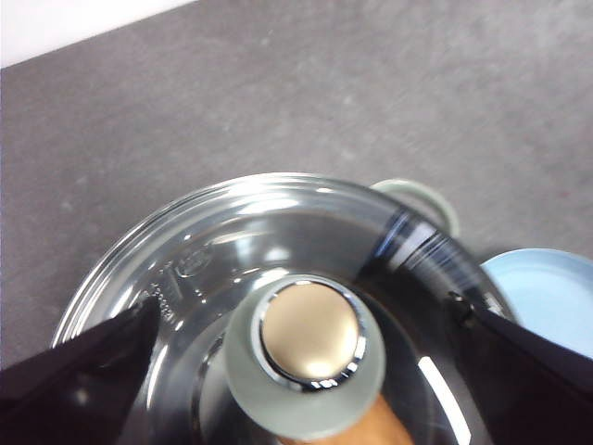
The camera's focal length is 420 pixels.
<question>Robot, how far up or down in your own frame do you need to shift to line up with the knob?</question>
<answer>3.5 cm down.</answer>
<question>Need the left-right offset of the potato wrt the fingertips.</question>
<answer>3.8 cm right.</answer>
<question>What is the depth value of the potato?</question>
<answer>23.8 cm.</answer>
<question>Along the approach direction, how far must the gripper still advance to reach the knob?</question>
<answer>2.1 cm.</answer>
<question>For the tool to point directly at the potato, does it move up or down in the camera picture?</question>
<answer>Down.</answer>
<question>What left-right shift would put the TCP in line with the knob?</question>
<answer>0.3 cm right.</answer>
